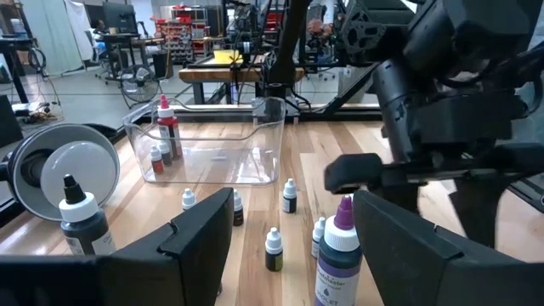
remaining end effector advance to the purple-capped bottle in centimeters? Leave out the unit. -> 5
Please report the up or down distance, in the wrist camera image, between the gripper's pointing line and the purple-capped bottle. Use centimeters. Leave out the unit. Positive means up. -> -7
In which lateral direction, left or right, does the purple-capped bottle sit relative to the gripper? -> right
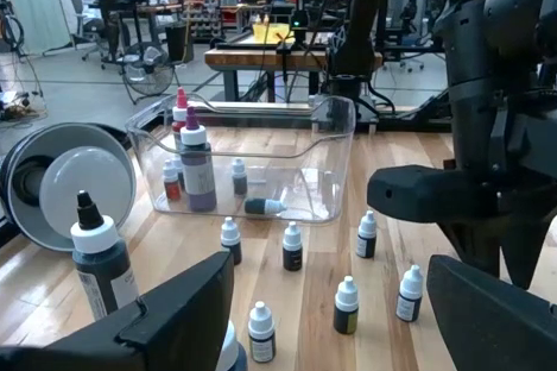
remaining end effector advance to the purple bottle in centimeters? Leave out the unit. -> 33
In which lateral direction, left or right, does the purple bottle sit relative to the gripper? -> left
